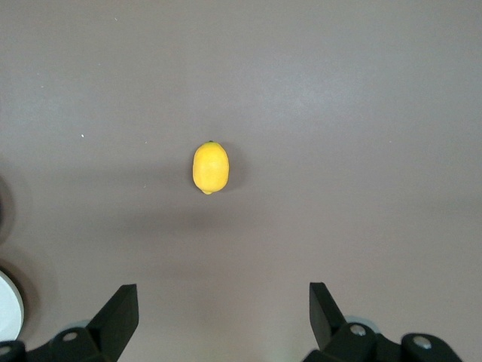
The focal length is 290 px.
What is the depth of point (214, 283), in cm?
58.1
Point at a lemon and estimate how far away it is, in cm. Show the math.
Location: (212, 162)
Opposite edges: (210, 141), (210, 193)
Size in the image = 193 - 141 = 52 px
True size ~ 8.8 cm
Depth = focal length * true size / size in the image = 290 * 8.8 / 52 = 49.1 cm
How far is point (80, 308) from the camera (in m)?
0.60
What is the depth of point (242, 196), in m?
0.55
